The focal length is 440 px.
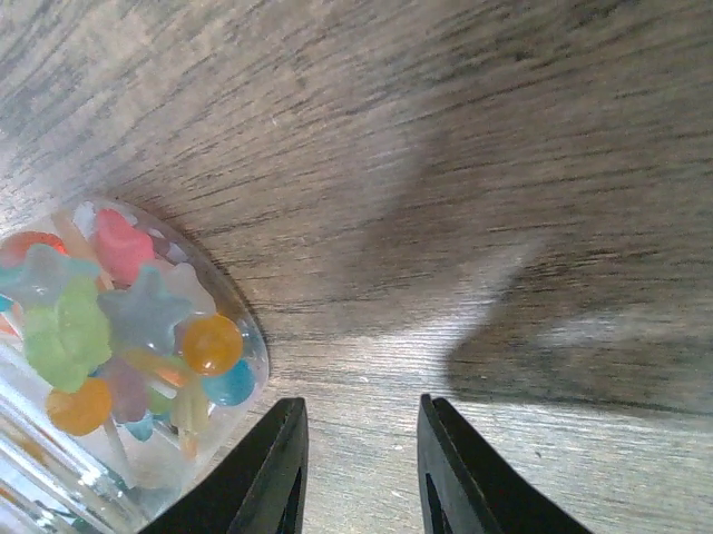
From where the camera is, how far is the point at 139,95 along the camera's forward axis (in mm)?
89

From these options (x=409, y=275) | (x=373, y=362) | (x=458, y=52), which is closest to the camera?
(x=458, y=52)

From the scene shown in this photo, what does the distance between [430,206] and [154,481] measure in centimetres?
9.0

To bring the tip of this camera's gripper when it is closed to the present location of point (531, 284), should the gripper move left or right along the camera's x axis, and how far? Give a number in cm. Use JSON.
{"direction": "right", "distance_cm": 2.8}

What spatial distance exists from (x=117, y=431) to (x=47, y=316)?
0.030m

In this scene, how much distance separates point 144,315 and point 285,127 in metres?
0.058

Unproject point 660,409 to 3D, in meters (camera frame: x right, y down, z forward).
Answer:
(0.053, 0.025, 0.075)

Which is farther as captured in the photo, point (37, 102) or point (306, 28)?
point (37, 102)

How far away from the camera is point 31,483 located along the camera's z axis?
3.46 inches

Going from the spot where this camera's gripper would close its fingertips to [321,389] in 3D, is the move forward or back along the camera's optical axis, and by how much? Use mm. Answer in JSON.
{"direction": "forward", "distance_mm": 30}

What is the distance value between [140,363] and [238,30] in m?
0.075

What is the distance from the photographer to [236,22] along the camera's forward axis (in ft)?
0.226

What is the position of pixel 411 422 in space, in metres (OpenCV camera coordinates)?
(0.015, 0.040, 0.113)

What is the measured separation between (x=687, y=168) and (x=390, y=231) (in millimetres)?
44

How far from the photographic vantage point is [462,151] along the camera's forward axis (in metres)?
0.064

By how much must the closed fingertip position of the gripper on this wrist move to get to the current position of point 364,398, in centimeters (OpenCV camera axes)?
(0.1, 0.1, 2.2)

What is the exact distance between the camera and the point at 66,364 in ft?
0.306

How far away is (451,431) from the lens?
75mm

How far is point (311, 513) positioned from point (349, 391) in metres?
0.111

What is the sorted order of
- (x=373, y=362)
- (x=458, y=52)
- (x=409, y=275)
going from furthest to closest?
(x=373, y=362) > (x=409, y=275) > (x=458, y=52)

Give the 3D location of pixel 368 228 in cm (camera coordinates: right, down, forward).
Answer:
(0.3, -0.7, 8.1)

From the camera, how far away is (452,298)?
0.268 feet

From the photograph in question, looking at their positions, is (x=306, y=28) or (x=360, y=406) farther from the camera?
(x=360, y=406)

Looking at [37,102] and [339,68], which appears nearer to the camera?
[339,68]

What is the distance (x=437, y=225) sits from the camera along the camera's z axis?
0.074 meters

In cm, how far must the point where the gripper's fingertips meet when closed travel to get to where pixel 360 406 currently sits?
2.6

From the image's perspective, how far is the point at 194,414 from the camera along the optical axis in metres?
0.110
